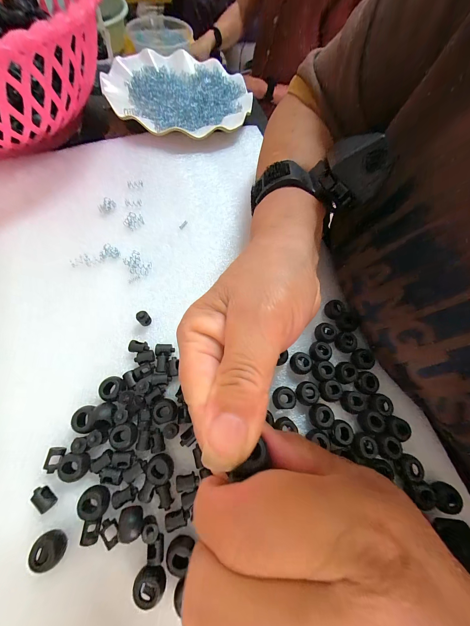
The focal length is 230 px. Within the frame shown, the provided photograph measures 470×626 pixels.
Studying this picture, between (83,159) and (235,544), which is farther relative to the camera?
(83,159)

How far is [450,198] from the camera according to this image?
14.4cm

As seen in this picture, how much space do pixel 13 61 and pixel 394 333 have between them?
36.3cm

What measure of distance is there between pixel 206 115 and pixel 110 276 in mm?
255

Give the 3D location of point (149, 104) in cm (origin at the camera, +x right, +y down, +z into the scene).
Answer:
(-11.1, -27.1, 30.2)

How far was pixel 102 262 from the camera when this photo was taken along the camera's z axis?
21.6 centimetres

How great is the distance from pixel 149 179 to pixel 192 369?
241 millimetres

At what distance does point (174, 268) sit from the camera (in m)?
0.224

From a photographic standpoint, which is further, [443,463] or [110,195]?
[110,195]

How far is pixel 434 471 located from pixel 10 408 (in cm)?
32.5

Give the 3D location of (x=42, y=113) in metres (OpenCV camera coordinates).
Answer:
(-0.186, -0.194, 0.226)

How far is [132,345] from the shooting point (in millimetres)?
185

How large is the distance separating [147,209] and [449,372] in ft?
0.953

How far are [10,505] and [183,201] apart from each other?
0.929ft

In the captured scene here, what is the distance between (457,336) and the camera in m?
0.156

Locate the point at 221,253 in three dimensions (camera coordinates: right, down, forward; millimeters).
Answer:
(-14, -61, 236)

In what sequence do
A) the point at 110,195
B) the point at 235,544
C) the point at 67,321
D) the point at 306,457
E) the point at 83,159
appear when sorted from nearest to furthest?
1. the point at 235,544
2. the point at 306,457
3. the point at 67,321
4. the point at 110,195
5. the point at 83,159

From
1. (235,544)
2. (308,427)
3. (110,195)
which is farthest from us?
(110,195)

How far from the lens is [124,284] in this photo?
21.2 centimetres

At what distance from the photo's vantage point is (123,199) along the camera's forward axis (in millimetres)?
242

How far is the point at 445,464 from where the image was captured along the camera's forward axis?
0.584 ft

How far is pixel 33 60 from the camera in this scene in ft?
0.627
